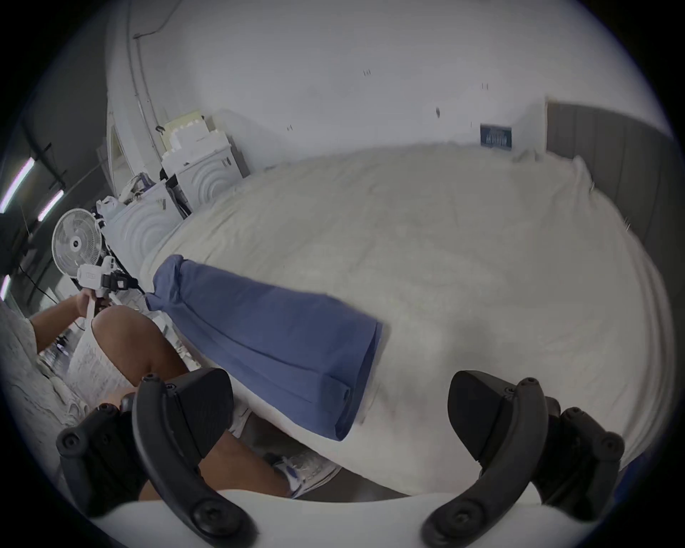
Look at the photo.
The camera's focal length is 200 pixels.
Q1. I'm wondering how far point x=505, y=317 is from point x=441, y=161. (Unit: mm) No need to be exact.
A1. ~590 millimeters

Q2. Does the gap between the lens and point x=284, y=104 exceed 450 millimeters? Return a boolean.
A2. true

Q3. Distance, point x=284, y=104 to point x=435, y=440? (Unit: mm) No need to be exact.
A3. ~1661 millimeters

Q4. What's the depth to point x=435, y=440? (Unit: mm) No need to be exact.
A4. ~124 millimeters

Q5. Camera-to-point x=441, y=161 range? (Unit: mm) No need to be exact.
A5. ~559 millimeters

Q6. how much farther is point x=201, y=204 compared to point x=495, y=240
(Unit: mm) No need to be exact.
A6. ~972 millimeters

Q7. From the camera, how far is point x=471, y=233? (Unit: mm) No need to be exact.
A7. ~286 millimeters

